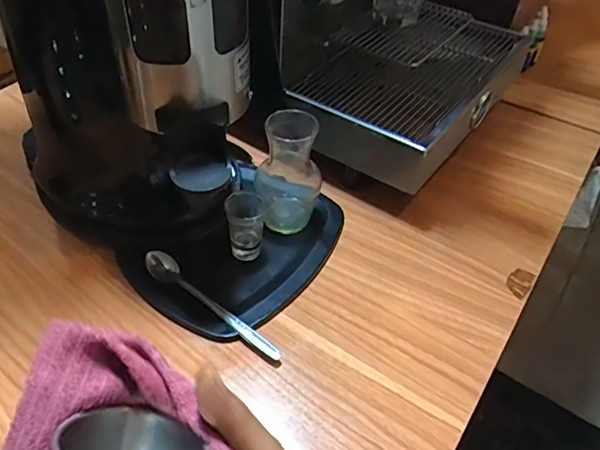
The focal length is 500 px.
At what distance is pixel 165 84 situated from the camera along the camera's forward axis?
42.4cm

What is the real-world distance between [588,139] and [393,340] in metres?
0.45

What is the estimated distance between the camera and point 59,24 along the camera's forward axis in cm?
45.5

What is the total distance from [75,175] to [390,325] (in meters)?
0.38

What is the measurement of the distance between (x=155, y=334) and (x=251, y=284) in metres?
0.11

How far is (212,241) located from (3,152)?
1.121 feet

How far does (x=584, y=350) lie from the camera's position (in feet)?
5.09

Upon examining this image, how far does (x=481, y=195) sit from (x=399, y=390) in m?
0.30

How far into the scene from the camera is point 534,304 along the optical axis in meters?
1.60

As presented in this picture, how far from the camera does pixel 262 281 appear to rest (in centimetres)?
53.7

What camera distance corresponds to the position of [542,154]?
2.317ft

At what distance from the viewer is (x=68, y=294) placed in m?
0.51

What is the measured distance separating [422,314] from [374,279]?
6.2cm

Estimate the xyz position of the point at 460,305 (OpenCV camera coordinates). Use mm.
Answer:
(164, 83, 533)

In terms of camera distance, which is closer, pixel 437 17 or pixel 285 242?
pixel 285 242

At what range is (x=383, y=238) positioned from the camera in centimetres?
59.4

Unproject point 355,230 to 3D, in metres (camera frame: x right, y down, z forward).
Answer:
(0.065, 0.007, 0.602)

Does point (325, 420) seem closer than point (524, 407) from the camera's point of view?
Yes

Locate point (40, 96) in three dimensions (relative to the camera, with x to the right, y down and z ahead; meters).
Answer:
(-0.269, -0.133, 0.504)

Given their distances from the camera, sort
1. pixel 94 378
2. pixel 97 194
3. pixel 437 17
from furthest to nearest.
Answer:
pixel 437 17
pixel 97 194
pixel 94 378

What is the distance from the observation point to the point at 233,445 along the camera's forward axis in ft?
0.71

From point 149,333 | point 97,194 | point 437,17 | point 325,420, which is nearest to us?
point 325,420

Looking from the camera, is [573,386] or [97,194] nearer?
[97,194]
